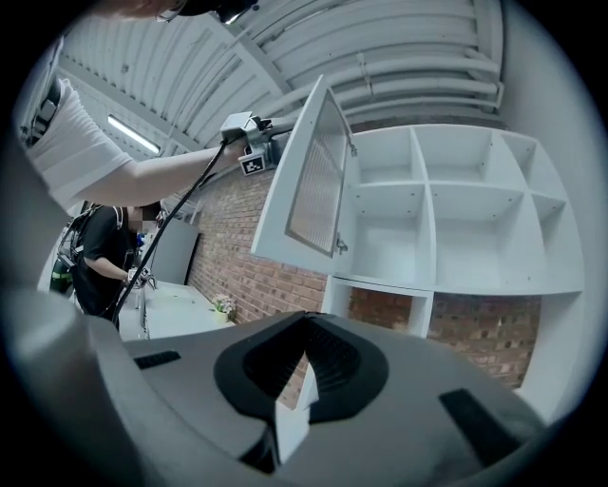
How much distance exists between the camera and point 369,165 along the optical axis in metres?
0.718

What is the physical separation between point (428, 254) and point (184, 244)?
231.1 cm

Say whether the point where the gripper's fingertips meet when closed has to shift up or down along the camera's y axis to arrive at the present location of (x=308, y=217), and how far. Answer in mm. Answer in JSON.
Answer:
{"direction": "up", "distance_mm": 104}

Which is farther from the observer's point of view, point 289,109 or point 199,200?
point 199,200

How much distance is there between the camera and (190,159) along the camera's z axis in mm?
238

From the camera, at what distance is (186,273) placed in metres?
1.750

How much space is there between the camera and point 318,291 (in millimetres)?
758

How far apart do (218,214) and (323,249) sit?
1.814 m

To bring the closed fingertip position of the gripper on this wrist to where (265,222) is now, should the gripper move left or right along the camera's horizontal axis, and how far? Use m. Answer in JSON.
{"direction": "left", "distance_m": 0.053}

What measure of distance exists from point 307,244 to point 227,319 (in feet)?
3.412

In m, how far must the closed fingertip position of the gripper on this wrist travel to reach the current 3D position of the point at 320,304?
0.692

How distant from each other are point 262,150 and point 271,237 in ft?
0.623

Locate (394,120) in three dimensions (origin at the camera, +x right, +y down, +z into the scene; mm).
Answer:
(722, -970, 834)

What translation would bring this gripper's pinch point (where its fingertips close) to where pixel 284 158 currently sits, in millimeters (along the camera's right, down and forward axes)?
(-30, -204, 133)

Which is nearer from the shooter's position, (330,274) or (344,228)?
(330,274)

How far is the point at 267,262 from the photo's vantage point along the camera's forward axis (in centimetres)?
100.3

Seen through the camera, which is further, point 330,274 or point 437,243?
point 437,243

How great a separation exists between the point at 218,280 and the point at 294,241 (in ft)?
4.377

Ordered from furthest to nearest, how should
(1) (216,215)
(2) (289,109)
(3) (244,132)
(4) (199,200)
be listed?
(4) (199,200)
(1) (216,215)
(2) (289,109)
(3) (244,132)

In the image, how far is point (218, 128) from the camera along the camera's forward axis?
1583 millimetres

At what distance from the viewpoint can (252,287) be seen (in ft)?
3.293

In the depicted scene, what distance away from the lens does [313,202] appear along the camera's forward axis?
0.319m

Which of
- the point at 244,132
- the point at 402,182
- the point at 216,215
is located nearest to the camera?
the point at 244,132

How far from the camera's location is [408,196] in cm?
43.8

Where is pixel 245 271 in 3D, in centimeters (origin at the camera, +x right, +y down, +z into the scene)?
(-47.7, 24.7, 109.0)

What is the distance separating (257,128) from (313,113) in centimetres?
16.9

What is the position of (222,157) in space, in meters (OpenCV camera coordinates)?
(-0.186, -0.189, 0.271)
